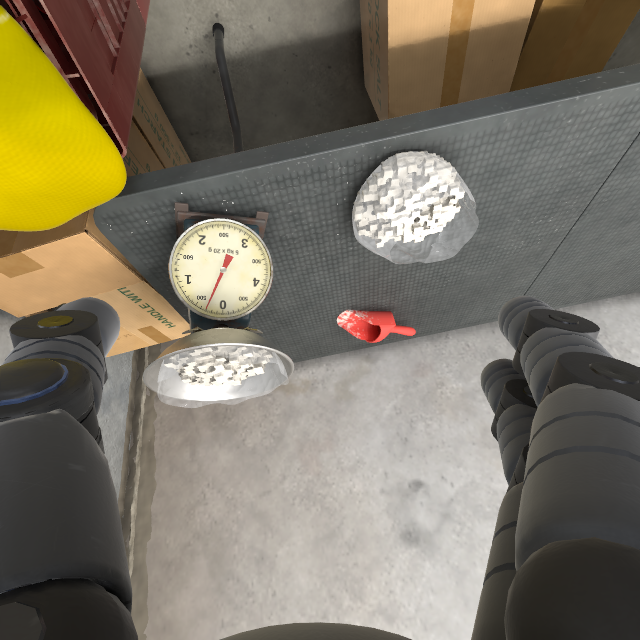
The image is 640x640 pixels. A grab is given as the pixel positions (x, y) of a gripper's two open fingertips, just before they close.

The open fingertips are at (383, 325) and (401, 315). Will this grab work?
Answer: No

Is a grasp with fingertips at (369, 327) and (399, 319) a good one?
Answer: Yes

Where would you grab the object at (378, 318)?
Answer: [[368, 324], [395, 321]]

